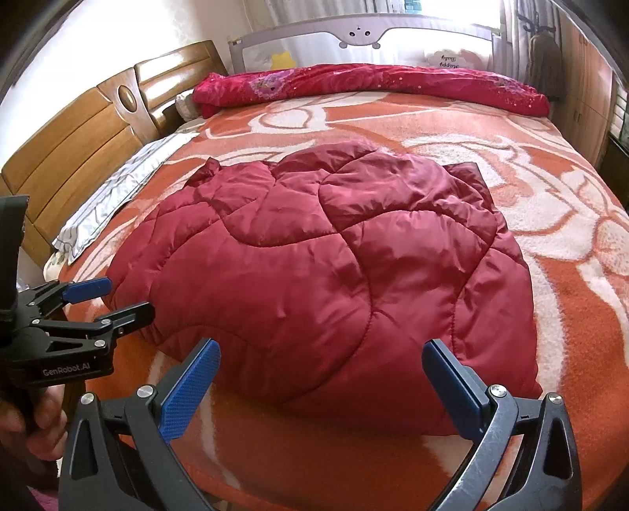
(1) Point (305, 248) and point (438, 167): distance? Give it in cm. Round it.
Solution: approximately 20cm
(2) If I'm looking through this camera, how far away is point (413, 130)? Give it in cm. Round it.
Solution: approximately 51cm
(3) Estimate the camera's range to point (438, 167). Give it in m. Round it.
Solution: approximately 0.24m
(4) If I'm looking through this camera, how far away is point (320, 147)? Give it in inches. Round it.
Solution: approximately 11in
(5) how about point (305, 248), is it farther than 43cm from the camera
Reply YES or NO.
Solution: NO
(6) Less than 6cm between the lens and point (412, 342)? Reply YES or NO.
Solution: NO
